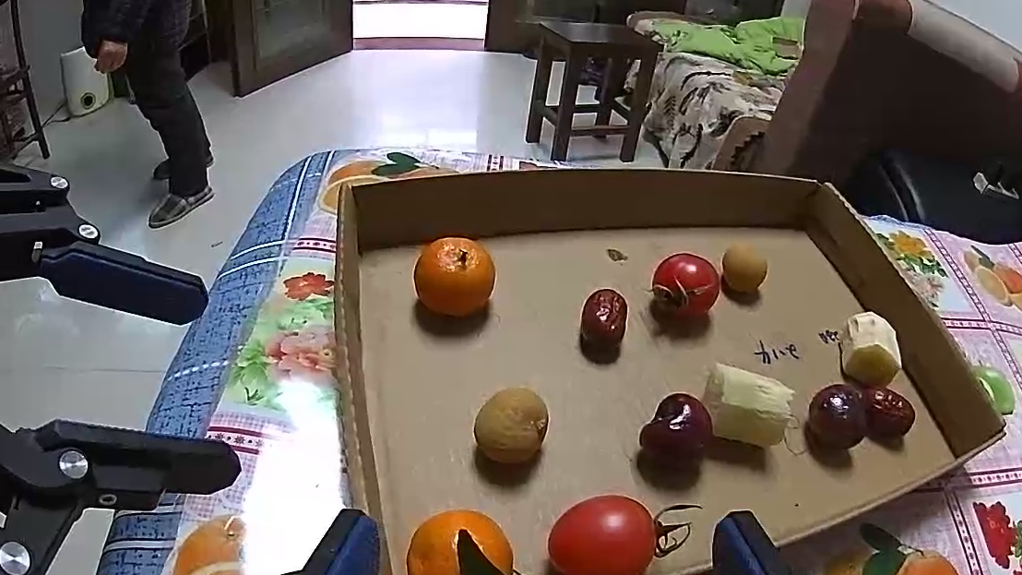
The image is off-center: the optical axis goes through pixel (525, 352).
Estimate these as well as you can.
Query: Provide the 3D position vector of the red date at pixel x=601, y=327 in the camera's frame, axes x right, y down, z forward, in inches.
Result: 1.0, -0.7, 9.7
